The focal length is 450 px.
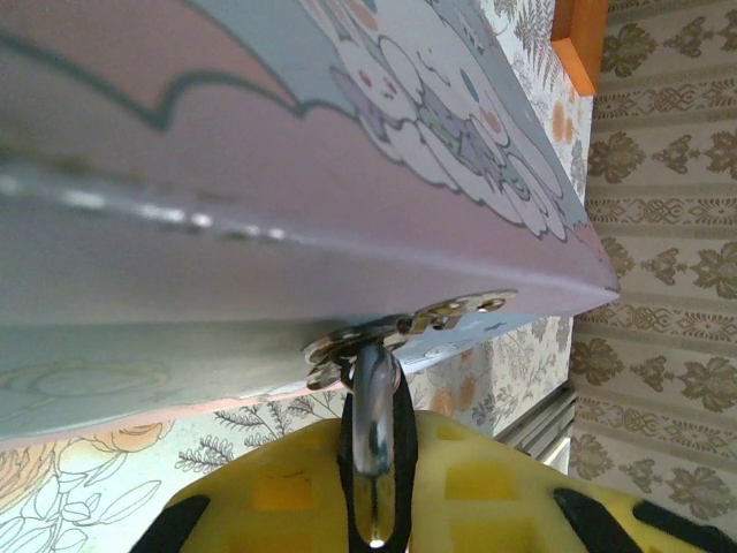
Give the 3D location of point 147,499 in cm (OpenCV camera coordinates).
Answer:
(-7.9, 7.8, 15.6)

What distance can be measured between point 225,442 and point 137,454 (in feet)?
0.115

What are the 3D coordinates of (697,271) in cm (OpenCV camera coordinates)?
(40.1, -0.7, 54.9)

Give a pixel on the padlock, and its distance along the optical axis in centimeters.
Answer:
[372,426], 7.2 centimeters

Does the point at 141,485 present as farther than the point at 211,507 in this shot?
Yes

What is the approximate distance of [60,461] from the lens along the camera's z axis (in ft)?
0.436

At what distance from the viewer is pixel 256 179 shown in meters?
0.048

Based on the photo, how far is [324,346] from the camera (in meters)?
0.085

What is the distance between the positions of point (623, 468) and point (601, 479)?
37 mm

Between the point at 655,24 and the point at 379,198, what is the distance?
0.698 metres

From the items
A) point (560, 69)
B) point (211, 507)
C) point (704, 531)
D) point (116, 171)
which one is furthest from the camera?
point (560, 69)

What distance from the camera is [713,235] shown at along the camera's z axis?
53.8 centimetres

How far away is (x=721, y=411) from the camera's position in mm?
536

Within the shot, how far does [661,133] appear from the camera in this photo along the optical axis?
56.9 centimetres

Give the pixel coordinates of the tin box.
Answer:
[288,173]

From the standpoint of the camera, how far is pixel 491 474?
7.2cm

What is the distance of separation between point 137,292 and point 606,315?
665 millimetres

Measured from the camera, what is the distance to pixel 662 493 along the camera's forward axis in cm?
57.4

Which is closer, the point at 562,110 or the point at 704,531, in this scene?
the point at 704,531
